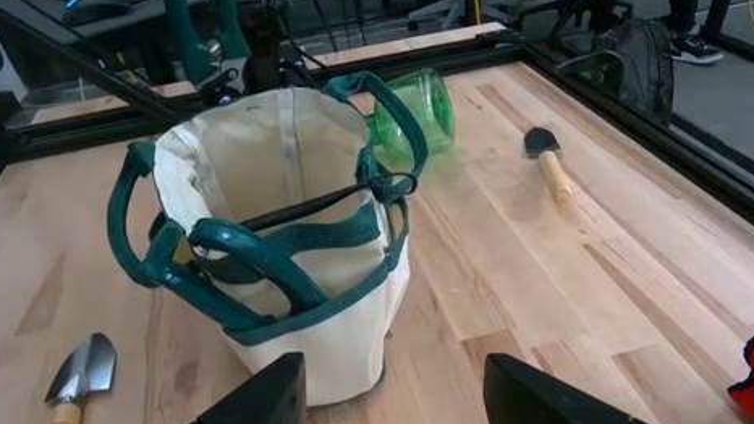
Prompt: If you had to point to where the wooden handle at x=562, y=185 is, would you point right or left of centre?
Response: right

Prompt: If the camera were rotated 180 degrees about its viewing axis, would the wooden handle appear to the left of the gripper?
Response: yes

